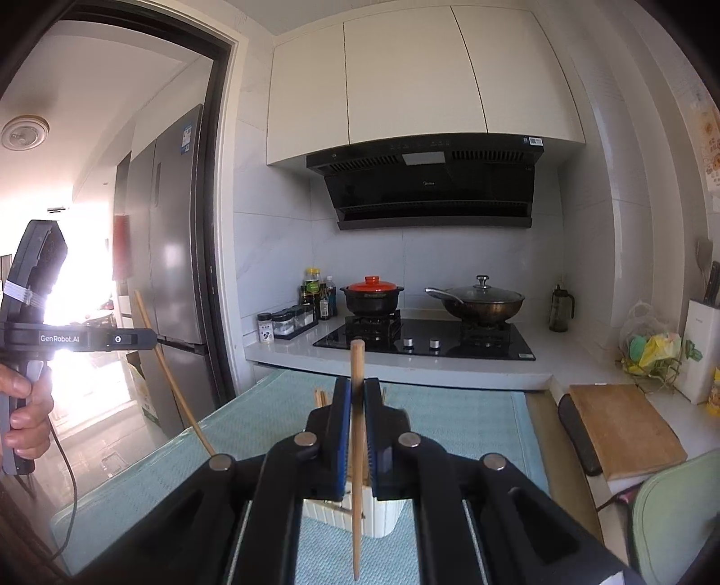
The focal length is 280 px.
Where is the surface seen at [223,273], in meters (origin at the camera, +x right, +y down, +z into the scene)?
(-0.447, -0.131, 0.859)

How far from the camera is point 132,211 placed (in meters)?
1.122

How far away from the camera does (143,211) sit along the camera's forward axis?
3.454 ft

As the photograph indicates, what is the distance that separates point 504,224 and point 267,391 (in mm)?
1086

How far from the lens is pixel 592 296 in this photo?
0.699 metres

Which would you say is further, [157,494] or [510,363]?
[510,363]

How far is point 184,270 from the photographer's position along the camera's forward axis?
37.51 inches

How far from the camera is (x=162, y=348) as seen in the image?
3.793 ft

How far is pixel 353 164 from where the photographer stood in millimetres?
964

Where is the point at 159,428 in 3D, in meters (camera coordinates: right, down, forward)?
(-1.470, 0.876, 1.560)

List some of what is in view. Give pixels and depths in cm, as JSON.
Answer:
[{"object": "ribbed holder", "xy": [383, 513], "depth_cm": 28.0}]

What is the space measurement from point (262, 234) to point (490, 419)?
1.011 m

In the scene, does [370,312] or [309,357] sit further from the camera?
[370,312]

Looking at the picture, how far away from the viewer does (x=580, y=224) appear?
0.760 metres

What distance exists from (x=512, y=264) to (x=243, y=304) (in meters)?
1.133

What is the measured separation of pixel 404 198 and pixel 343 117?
41.8 cm

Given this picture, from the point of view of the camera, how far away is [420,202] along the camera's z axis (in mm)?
1056
